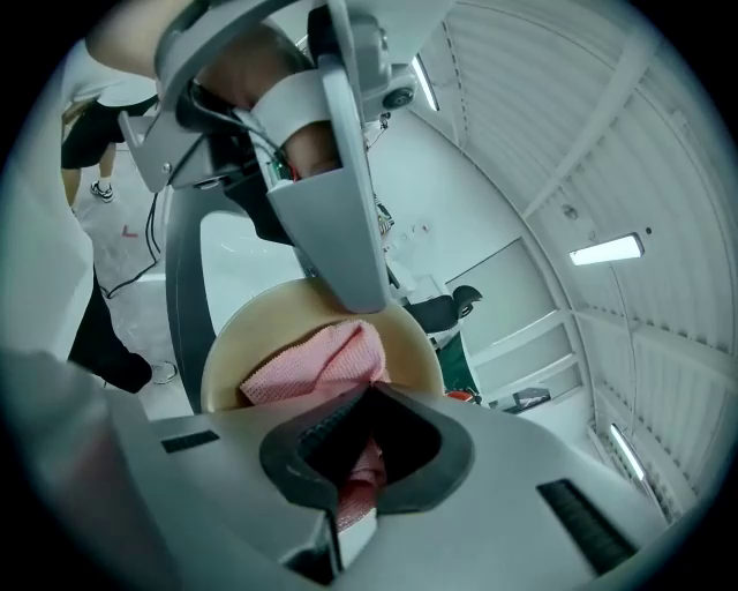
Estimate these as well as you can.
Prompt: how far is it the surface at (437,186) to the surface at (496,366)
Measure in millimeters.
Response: ~3848 millimeters

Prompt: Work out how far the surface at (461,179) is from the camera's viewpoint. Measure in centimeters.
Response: ~282.5 centimeters

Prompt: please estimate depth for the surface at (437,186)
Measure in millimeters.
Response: ~3057 millimeters

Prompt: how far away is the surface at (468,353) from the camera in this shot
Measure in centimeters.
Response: ~315.2 centimeters

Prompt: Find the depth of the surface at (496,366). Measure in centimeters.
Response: ~297.4 centimeters

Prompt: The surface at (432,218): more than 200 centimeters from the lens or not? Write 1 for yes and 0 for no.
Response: 1

